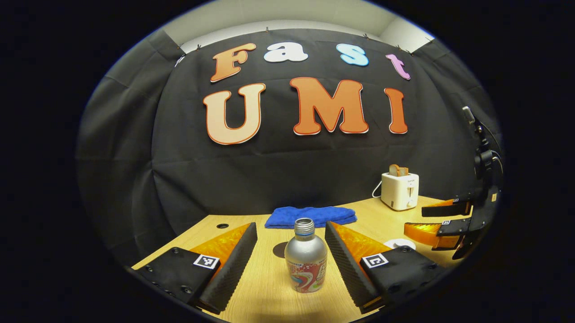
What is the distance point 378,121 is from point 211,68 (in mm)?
911

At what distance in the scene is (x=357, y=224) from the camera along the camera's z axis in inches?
16.70

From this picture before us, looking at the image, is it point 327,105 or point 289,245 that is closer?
point 289,245

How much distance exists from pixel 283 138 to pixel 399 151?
25.37 inches

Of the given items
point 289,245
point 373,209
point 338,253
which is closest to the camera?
point 338,253

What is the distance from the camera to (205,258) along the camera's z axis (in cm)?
6.8

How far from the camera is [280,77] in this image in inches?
20.92

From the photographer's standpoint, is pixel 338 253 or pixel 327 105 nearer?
pixel 338 253

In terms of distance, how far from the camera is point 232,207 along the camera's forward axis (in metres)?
0.618

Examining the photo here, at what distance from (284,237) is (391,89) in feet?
3.250

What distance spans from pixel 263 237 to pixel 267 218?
0.165 meters

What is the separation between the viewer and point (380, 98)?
57.3 centimetres

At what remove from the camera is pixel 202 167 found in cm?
57.0

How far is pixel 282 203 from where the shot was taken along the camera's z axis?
630 mm

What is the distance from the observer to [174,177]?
0.555 meters

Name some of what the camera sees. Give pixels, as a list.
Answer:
- water bottle (306, 262)

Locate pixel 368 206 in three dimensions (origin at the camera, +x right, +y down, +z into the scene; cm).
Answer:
(37.1, 22.3, 56.8)

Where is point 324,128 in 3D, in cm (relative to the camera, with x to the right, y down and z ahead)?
(15.3, -17.7, 58.3)
